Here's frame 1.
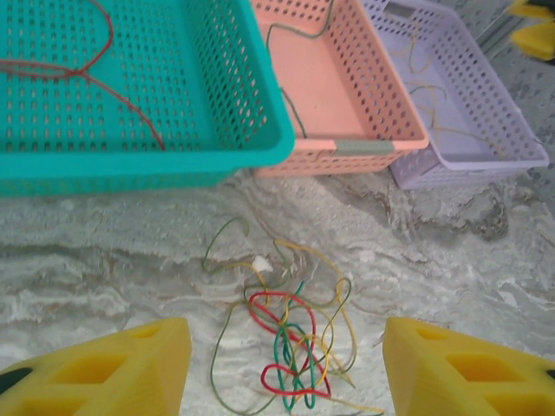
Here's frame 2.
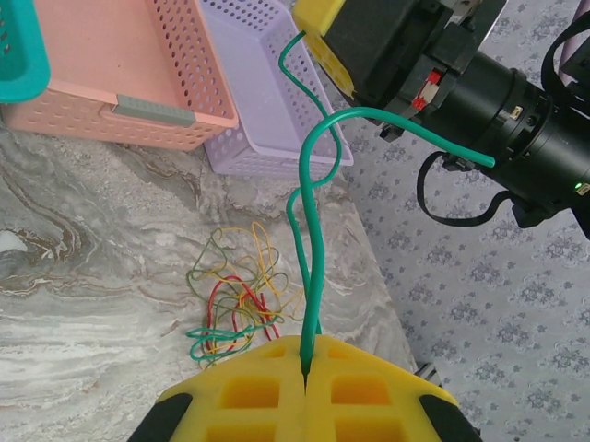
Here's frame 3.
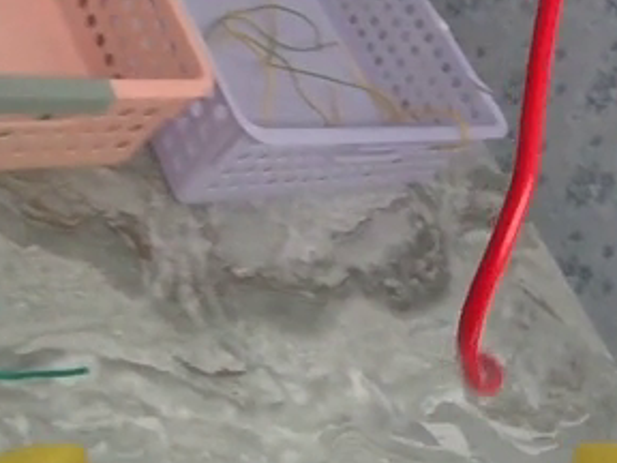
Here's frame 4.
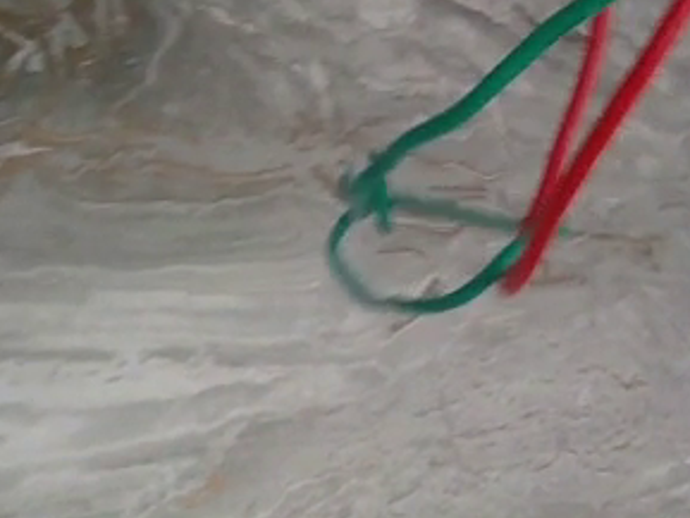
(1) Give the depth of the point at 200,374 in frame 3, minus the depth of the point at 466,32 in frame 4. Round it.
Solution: 5 in.
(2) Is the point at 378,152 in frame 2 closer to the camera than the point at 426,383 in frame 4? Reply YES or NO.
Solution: NO.
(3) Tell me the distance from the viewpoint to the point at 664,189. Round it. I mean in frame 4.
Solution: 13 in.
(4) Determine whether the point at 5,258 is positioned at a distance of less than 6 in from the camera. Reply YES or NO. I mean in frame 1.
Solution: NO.
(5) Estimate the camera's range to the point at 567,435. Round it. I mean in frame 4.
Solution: 12 in.
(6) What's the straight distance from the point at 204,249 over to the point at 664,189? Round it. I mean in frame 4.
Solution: 7 in.
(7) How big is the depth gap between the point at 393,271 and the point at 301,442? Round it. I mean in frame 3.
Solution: 5 in.
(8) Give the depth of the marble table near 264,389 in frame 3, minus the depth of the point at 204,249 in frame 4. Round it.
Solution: 8 in.
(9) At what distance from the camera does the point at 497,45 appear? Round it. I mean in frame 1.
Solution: 29 in.
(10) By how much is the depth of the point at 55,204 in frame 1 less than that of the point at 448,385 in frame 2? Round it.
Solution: 17 in.
